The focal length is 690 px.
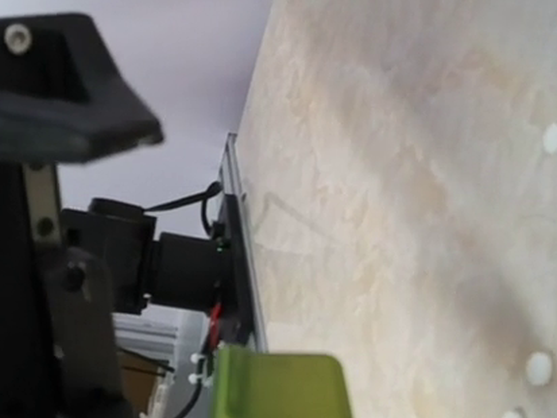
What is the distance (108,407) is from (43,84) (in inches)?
3.98

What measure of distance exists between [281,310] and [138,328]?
0.461 metres

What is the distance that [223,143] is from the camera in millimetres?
773

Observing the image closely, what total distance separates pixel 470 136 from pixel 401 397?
0.097m

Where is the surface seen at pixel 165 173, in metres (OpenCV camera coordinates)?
(-0.131, -0.042, 0.793)

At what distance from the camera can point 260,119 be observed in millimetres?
604

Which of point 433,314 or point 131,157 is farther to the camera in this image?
point 131,157

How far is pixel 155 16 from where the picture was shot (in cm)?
67.3

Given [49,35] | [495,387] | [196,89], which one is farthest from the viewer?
[196,89]

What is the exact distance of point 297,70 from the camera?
495mm

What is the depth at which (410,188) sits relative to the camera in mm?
271

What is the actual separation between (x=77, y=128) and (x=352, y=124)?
25.7cm

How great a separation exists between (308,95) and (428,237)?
0.740ft

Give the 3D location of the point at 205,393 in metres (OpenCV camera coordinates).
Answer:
(-0.065, 0.163, 0.597)

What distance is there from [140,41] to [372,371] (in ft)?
1.676

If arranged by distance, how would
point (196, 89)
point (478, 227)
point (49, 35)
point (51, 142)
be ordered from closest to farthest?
point (51, 142) → point (49, 35) → point (478, 227) → point (196, 89)

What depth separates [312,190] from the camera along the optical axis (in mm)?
405

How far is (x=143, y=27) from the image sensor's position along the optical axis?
26.76 inches

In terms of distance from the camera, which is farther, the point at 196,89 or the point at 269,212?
the point at 196,89

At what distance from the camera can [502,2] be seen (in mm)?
221

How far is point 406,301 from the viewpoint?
256mm

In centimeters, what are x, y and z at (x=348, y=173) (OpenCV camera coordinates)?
(3.5, -1.8, 34.7)

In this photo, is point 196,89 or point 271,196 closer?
point 271,196
